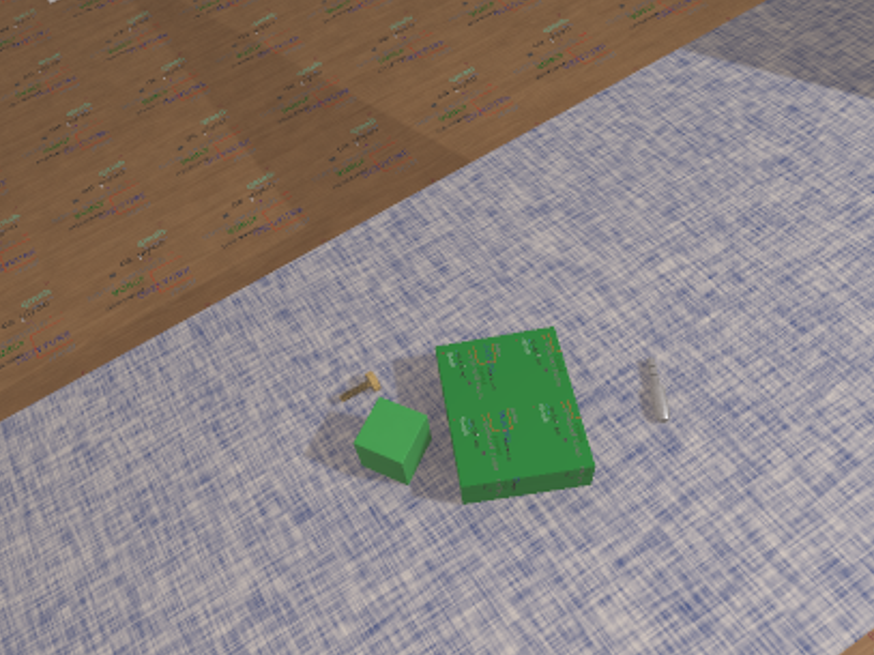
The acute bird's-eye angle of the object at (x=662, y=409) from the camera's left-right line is 88°.
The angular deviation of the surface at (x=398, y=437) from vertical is 89°.
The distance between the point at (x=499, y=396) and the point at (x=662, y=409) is 13.6 centimetres.
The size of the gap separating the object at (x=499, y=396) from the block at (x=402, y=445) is 1.6 centimetres.
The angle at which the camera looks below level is 56°.
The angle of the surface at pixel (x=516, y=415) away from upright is 90°.
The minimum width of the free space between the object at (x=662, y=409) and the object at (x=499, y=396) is 6.6 centimetres.
